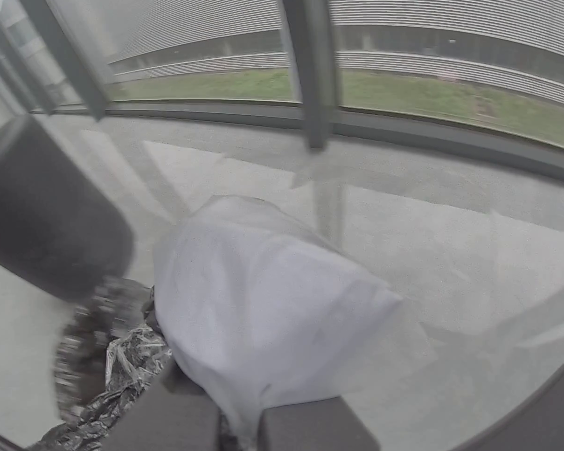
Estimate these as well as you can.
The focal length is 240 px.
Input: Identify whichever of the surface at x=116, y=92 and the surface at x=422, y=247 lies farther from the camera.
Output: Comparing the surface at x=116, y=92 with the surface at x=422, y=247, the object at greater depth is the surface at x=116, y=92.
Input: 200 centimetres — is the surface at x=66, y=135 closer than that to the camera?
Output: yes
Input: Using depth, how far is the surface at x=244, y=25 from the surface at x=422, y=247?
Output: A straight line from the surface at x=244, y=25 to the surface at x=422, y=247 would be 69.6 centimetres long.
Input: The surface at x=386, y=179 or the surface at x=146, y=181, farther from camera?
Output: Of the surface at x=386, y=179 and the surface at x=146, y=181, the one farther from the camera is the surface at x=146, y=181.
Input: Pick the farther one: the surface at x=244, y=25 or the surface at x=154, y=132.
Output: When the surface at x=244, y=25 and the surface at x=154, y=132 are compared by camera distance, the farther is the surface at x=154, y=132.
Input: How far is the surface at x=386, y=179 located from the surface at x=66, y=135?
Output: As the crow flies, the surface at x=386, y=179 to the surface at x=66, y=135 is 184.7 centimetres.
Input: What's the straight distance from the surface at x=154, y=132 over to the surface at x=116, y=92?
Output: Measured point to point, the surface at x=154, y=132 and the surface at x=116, y=92 are 48.4 centimetres apart.
